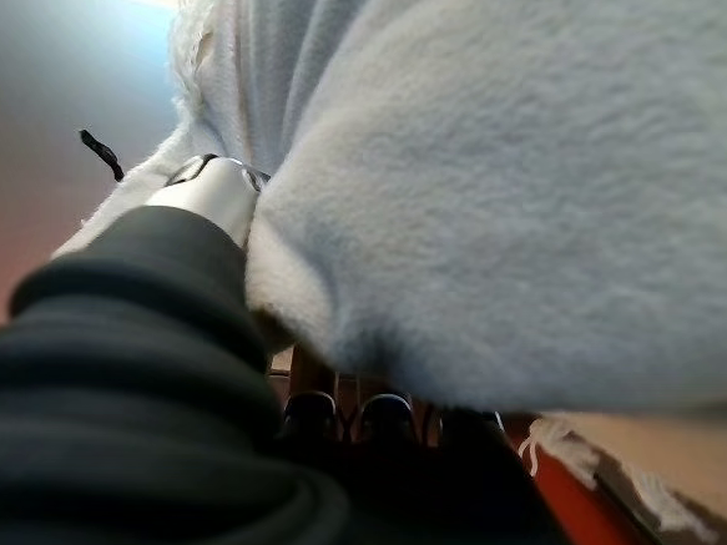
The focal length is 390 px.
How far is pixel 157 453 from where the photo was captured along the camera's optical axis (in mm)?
46

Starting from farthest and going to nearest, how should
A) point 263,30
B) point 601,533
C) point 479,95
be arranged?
1. point 601,533
2. point 263,30
3. point 479,95

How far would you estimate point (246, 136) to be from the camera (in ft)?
0.37

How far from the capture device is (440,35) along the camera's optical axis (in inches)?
2.47

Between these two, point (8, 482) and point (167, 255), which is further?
point (167, 255)

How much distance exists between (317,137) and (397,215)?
1.01 inches

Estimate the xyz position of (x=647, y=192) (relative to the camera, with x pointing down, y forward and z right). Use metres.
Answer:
(-0.010, 0.052, 0.036)

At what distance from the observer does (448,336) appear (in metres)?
0.06

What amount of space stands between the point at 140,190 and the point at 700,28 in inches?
5.12

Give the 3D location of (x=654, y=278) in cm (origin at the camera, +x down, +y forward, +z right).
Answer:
(0.1, 5.2, 3.5)

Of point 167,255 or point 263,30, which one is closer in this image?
point 167,255

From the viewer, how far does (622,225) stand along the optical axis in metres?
0.05

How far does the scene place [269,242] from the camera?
0.08m

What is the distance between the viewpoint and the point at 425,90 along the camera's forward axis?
0.06 meters

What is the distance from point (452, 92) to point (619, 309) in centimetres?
3.9

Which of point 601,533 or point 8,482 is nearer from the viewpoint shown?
point 8,482

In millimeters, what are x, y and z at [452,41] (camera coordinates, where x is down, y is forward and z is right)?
(-37, 62, 14)

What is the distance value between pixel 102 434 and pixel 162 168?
10.4 cm

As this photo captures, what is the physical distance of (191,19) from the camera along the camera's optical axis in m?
0.12

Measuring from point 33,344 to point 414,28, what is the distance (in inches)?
2.84

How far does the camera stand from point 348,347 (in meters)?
0.07

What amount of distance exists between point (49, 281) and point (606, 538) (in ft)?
3.38

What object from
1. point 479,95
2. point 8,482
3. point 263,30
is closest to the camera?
point 8,482
